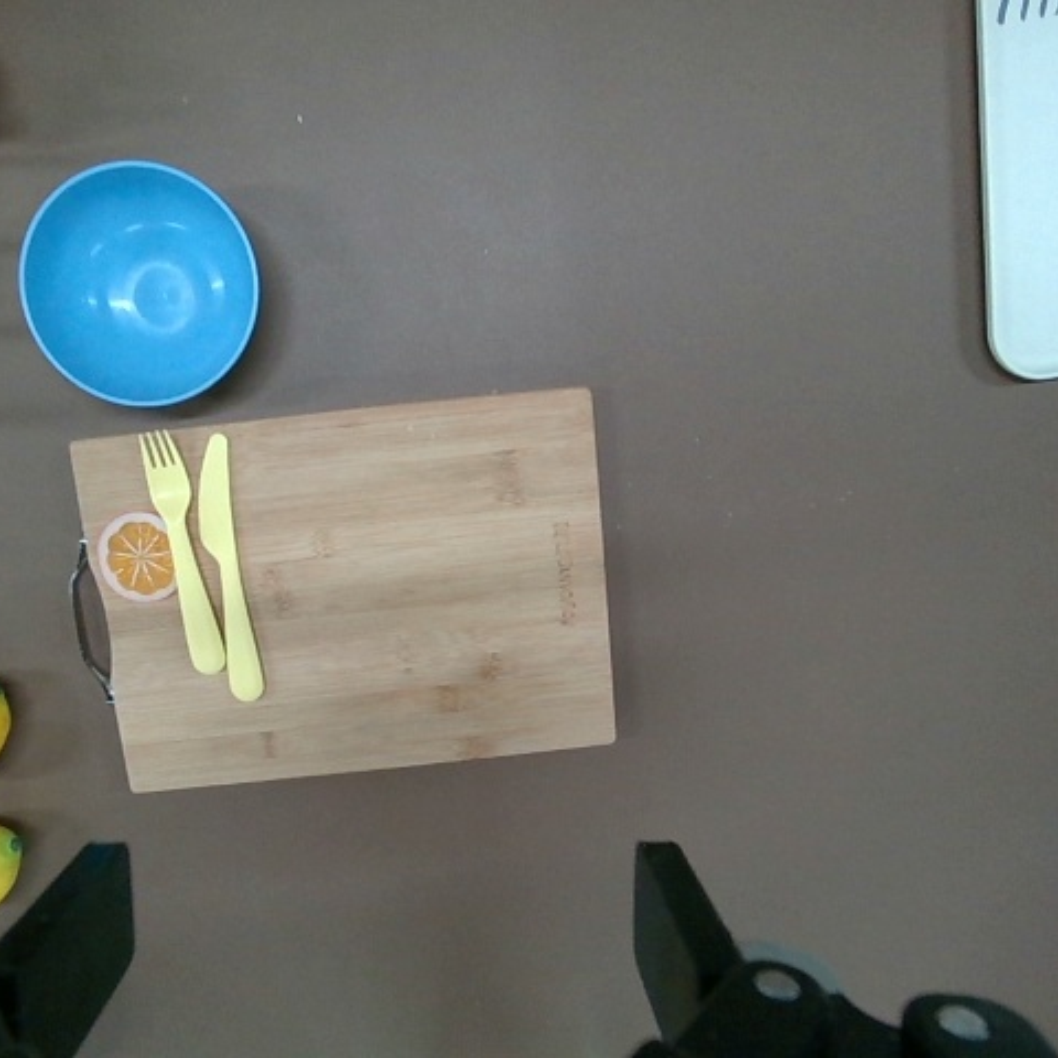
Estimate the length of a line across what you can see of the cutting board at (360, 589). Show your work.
Real size ≈ 32.2 cm
Edge pixels: (106, 615), (601, 565)
Size in pixels = √((601 − 106)² + (615 − 565)²) = 498 px
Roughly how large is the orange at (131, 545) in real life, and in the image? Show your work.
Real size ≈ 5.6 cm
Edge pixels: (125, 513), (143, 600)
Size in pixels = √((143 − 125)² + (600 − 513)²) = 89 px
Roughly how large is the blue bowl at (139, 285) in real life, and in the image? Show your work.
Real size ≈ 13.5 cm
Edge pixels: (139, 162), (139, 404)
Size in pixels = 404 − 162 = 242 px
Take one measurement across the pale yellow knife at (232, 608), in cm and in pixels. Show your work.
Real size ≈ 16.8 cm
Edge pixels: (207, 443), (246, 700)
Size in pixels = √((246 − 207)² + (700 − 443)²) = 260 px
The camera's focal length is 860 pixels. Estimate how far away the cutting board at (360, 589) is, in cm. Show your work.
Depth = focal length × real size ÷ size in pixels = 860 × 32.2 ÷ 498 = 55.6 cm
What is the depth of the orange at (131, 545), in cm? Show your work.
Depth = focal length × real size ÷ size in pixels = 860 × 5.6 ÷ 89 = 54.1 cm
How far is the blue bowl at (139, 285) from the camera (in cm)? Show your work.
Depth = focal length × real size ÷ size in pixels = 860 × 13.5 ÷ 242 = 48.0 cm
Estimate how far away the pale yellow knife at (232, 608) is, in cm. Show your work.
Depth = focal length × real size ÷ size in pixels = 860 × 16.8 ÷ 260 = 55.6 cm
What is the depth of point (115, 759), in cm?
57.9
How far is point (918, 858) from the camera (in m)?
0.61
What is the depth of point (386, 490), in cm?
54.2
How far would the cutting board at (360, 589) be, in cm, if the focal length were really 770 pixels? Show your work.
Depth = focal length × real size ÷ size in pixels = 770 × 32.2 ÷ 498 = 49.8 cm
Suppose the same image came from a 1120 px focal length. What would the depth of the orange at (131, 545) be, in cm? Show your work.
Depth = focal length × real size ÷ size in pixels = 1120 × 5.6 ÷ 89 = 70.5 cm
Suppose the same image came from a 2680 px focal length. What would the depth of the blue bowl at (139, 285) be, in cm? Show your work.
Depth = focal length × real size ÷ size in pixels = 2680 × 13.5 ÷ 242 = 149.5 cm
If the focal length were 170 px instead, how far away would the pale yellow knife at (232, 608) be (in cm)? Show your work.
Depth = focal length × real size ÷ size in pixels = 170 × 16.8 ÷ 260 = 11.0 cm
